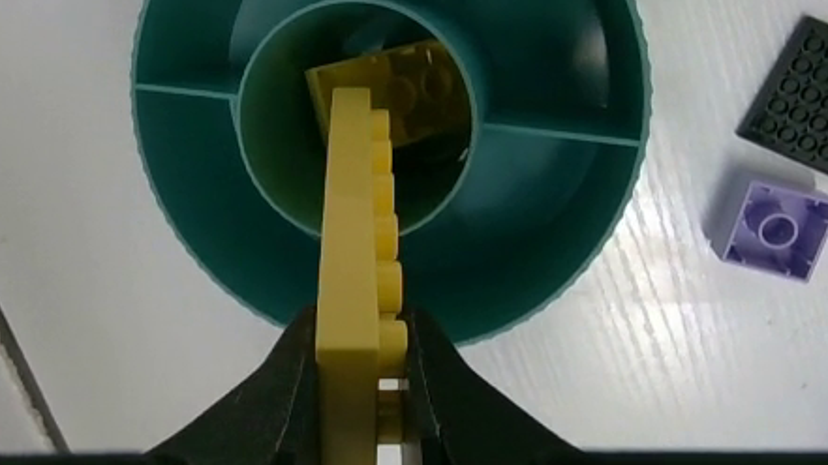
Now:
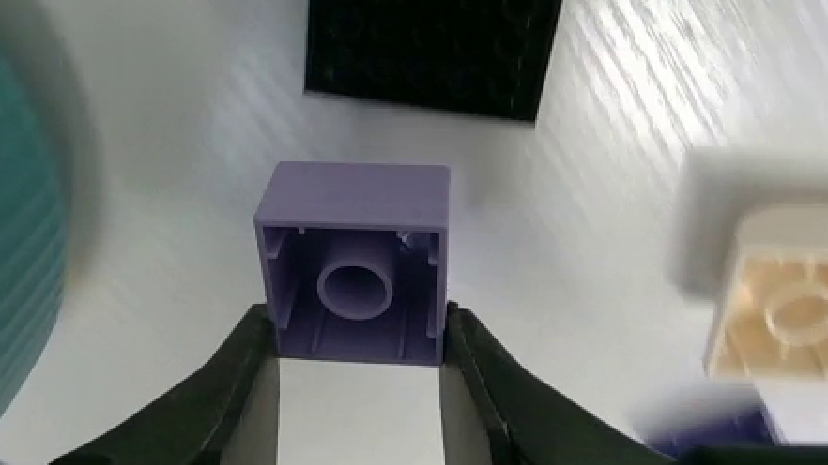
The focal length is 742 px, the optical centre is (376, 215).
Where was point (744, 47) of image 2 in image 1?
out of view
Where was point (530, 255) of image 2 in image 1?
[819, 273]
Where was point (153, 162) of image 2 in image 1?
hidden
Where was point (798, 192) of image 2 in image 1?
out of view
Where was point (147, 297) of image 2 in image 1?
hidden
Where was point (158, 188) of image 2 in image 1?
hidden
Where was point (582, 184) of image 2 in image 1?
out of view
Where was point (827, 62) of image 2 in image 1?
out of view
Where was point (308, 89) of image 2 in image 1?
[739, 137]
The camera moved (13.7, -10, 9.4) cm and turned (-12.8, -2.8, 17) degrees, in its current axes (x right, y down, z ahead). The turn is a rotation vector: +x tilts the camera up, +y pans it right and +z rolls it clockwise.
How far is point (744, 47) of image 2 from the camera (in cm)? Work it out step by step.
Match in image 1: out of view, so can't triangulate
Depth by eye ≈ 13.9 cm
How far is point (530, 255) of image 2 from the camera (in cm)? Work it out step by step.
Match in image 1: (819, 273)
Lens distortion: small
Corrected for the turn = (819, 273) rotated by (12.8, 2.8, -17) degrees = (855, -39)
Disparity in x = 855 − 530 = 325 px
Pixels from centre = 855 − 376 = 479 px
Depth = (focal length × move right − pixels from centre × move ahead) / disparity = (742 × 13.7 − 479 × 9.4) / 325 = (10165.4 − 4502.6) / 325 = 5662.8 / 325 = 17.4 cm
